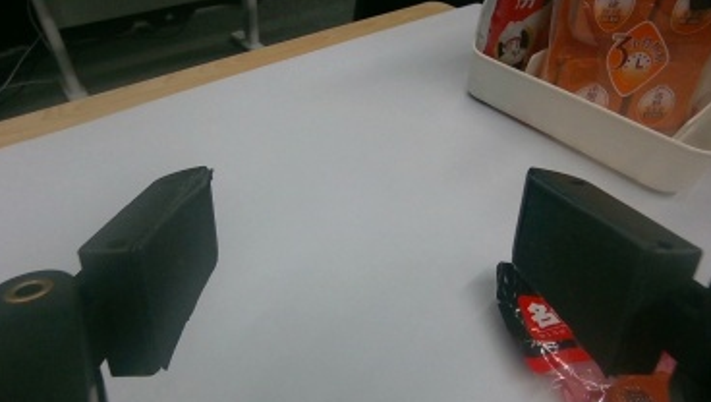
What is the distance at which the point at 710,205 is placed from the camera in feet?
1.161

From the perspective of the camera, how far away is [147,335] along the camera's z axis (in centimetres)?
7.2

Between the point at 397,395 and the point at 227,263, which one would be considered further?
the point at 227,263

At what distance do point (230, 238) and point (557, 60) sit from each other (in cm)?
31.6

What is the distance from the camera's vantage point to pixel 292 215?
302 millimetres

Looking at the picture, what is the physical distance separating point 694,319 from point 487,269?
21.8cm

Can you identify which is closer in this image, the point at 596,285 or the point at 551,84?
the point at 596,285

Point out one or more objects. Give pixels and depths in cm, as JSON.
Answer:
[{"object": "cream bin", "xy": [597, 134], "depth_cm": 36.2}]

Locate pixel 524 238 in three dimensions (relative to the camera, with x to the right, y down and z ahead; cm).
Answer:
(4.2, 0.9, 10.5)

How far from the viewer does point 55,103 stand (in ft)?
4.785

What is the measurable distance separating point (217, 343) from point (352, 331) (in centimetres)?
7.6

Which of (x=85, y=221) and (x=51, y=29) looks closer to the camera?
(x=85, y=221)

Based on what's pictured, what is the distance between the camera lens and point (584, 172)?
37.1cm

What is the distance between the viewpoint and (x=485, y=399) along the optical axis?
0.722 feet

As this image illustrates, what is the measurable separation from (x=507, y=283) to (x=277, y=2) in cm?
241.5

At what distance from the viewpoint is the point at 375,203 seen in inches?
12.57

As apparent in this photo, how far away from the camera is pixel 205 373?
214mm

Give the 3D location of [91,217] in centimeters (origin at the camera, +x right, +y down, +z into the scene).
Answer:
(-18.1, 1.1, 28.0)
